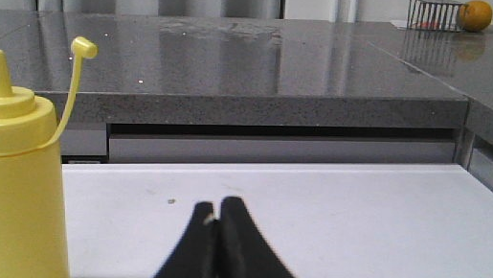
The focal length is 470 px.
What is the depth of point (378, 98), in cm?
59.0
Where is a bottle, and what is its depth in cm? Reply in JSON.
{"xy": [11, 213], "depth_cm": 30.0}
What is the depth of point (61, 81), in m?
0.61
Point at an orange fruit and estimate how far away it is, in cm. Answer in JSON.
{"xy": [476, 14], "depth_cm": 103.9}
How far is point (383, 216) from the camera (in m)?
0.50
